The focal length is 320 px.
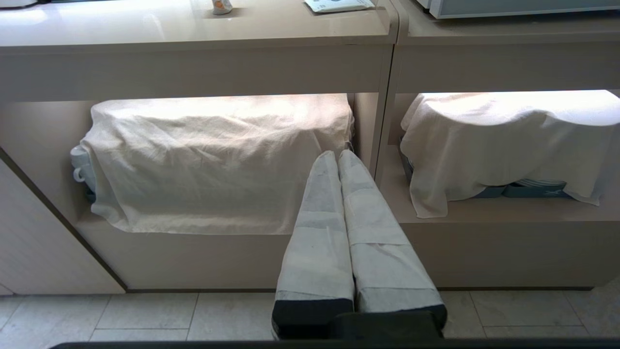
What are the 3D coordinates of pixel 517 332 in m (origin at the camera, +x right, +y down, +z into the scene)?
(0.678, 0.512, 1.031)

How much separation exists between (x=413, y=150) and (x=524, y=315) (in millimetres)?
727

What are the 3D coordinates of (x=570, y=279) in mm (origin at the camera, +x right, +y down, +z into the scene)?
(886, 348, 1071)

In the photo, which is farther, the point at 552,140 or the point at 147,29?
the point at 552,140

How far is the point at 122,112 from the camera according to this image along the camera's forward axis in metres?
0.881

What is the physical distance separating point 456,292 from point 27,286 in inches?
59.97

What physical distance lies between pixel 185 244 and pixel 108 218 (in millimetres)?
220

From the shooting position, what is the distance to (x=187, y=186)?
0.869 metres

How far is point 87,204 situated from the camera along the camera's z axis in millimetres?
916

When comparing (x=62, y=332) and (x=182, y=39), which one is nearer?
(x=182, y=39)

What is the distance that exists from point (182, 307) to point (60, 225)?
1.582 feet

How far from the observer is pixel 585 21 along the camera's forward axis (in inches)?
20.96

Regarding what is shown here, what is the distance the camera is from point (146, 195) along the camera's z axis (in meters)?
0.883

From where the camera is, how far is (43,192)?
782mm

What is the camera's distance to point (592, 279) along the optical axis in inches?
42.13

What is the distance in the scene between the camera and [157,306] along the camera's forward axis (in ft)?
3.674

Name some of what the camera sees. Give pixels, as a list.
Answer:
- cup [222,6]

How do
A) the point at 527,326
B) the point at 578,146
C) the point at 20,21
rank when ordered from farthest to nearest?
the point at 527,326 > the point at 578,146 > the point at 20,21
